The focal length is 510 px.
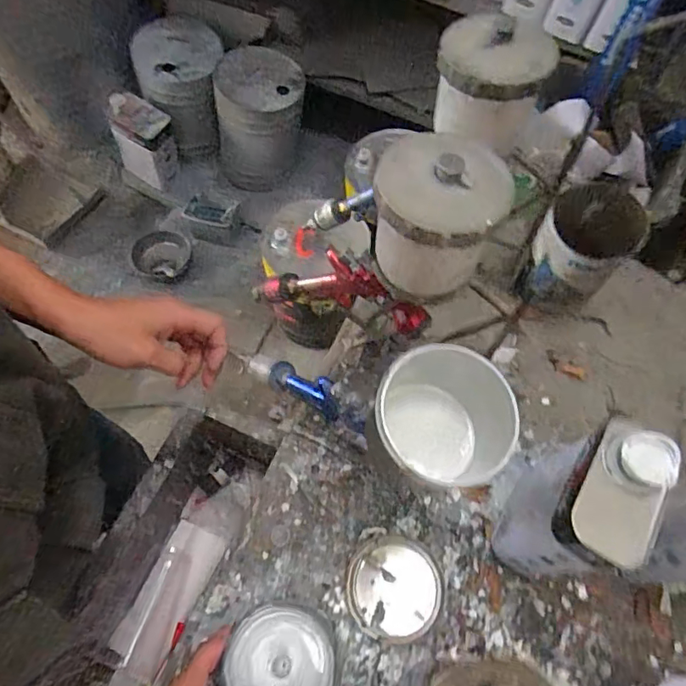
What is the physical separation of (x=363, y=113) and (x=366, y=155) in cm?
33.0

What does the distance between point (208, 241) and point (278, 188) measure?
1.023 feet

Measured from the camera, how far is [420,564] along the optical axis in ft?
1.695

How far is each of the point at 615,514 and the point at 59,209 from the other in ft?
6.130

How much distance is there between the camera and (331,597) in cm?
51.0

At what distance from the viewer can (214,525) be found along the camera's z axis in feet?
2.388

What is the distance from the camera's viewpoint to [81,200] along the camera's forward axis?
173.2 cm

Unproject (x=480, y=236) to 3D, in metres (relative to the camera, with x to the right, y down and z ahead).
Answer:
(0.098, -0.076, 0.365)

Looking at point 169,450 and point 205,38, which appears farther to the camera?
point 205,38

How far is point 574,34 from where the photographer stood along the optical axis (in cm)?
123.7

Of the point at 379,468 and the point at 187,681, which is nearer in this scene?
the point at 187,681

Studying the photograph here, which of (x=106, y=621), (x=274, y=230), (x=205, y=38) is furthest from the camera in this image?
(x=205, y=38)

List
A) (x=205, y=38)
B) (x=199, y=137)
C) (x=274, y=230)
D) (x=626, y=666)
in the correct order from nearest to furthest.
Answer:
(x=626, y=666) < (x=274, y=230) < (x=205, y=38) < (x=199, y=137)

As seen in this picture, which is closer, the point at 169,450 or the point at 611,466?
the point at 611,466

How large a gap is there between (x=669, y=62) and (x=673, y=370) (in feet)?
2.955

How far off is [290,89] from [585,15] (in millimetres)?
795

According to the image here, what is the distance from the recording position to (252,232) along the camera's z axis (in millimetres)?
1586

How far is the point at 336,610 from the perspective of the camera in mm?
504

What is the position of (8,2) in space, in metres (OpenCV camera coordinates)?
(-0.926, -0.940, 1.421)

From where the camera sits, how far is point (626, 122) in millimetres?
1252

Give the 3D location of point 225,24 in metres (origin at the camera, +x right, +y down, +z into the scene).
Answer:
(-0.375, -1.016, 1.639)

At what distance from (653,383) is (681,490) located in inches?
5.14

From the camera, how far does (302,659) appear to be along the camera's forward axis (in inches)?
18.33
